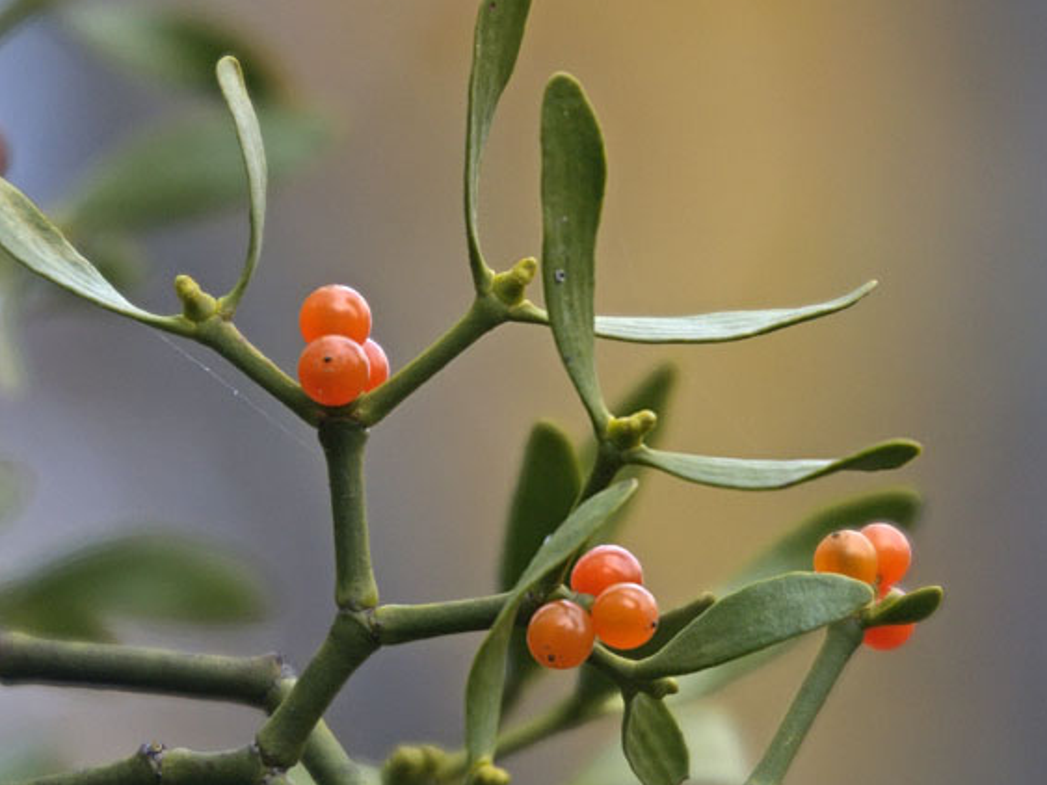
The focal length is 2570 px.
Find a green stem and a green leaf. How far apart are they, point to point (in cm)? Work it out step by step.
Green stem: pixel (348, 514), depth: about 26.9 cm
Green leaf: pixel (573, 229), depth: about 25.8 cm
Offset across the image: about 3.7 cm
Depth offset = 26.9 - 25.8 = 1.1 cm
Total distance = sqrt(offset across the image^2 + depth offset^2) = sqrt(3.7^2 + 1.1^2) = 3.9 cm
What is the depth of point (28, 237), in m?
0.267
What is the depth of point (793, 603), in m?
0.250
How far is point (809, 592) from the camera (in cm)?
25.0
